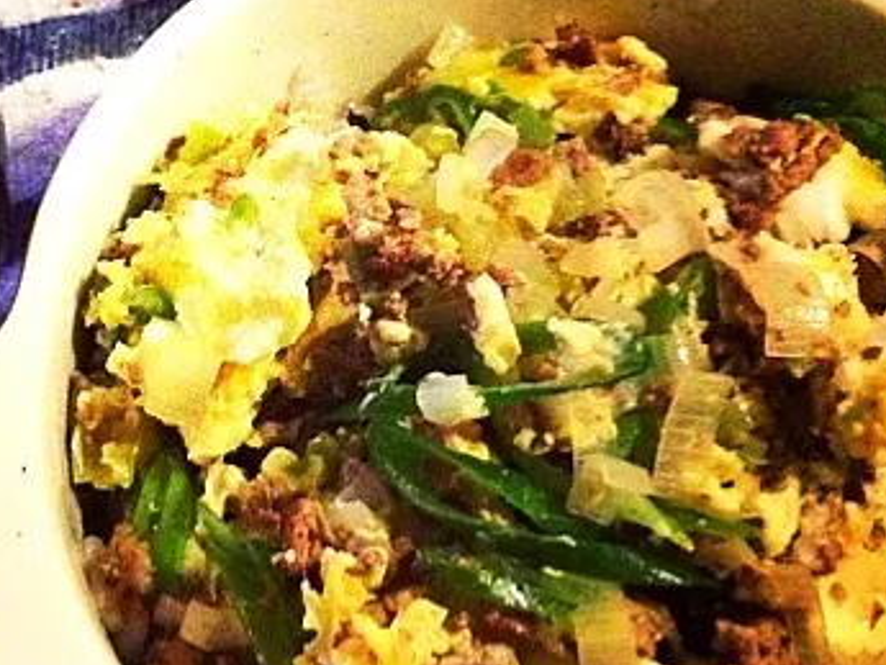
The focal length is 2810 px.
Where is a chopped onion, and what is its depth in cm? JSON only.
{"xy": [689, 427], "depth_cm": 40.0}
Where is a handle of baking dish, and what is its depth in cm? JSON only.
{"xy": [21, 612], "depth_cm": 37.7}
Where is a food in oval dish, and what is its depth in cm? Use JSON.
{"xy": [571, 496], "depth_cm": 39.8}
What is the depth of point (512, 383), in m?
0.403
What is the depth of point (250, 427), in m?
0.413
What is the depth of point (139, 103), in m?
0.416
